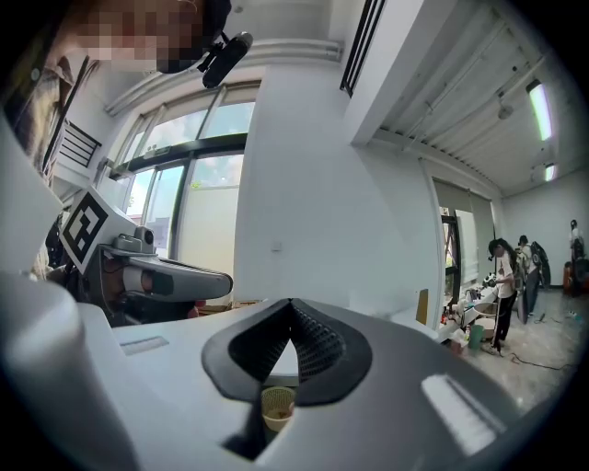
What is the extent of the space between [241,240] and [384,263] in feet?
4.627

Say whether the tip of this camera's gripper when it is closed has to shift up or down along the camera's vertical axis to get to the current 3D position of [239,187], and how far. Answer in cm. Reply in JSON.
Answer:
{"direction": "up", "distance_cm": 50.5}

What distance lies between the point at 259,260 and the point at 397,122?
88.69 inches

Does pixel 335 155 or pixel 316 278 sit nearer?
pixel 316 278

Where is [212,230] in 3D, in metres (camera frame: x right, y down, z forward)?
(-0.973, -0.030, 1.530)

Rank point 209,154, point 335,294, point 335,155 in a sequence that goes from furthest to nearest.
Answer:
point 209,154 > point 335,155 > point 335,294

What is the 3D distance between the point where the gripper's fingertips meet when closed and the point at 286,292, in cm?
116.5

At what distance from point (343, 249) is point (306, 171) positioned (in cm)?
85.6

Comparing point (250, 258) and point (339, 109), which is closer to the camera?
point (250, 258)

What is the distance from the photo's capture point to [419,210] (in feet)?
4.509

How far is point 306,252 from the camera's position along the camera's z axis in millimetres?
1232

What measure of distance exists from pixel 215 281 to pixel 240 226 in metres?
1.195

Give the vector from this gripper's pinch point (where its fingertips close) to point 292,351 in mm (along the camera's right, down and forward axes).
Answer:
(1, 457, 385)

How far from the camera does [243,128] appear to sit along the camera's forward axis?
5.436 ft

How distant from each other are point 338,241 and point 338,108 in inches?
74.41

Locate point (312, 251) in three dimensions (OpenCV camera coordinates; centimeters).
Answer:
(16.9, 16.7, 123.6)

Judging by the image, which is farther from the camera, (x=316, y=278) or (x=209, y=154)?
(x=209, y=154)

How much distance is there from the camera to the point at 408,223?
4.387 ft

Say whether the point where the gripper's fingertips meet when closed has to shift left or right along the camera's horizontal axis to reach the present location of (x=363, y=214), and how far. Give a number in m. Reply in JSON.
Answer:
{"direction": "right", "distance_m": 0.706}

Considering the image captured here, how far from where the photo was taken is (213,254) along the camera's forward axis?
1.488 metres

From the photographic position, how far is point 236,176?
5.371 ft

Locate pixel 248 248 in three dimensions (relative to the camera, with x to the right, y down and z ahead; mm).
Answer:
(-400, 142, 1210)

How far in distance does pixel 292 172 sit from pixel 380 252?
120.5 cm

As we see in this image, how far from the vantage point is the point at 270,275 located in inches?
46.72

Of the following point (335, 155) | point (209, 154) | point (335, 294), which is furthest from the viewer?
point (209, 154)

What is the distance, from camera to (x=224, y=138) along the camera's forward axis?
1.609 meters

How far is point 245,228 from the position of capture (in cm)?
123.3
